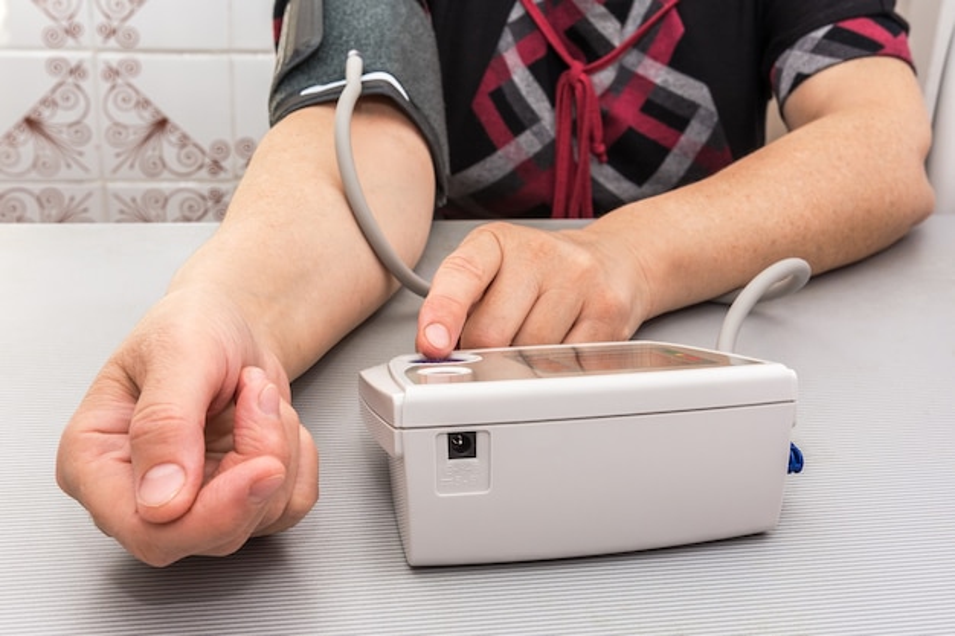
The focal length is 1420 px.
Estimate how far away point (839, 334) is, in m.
0.71
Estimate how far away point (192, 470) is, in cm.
45.3
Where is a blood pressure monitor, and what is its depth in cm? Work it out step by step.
Location: (580, 449)
Edge pixels: (388, 455), (787, 443)
Apparent span = sqrt((787 - 388)**2 + (455 - 443)**2) = 399 px
Real span ~ 14.0 cm
Depth = focal length * real span / apparent span = 1420 * 14.0 / 399 = 49.8 cm
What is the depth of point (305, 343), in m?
0.63
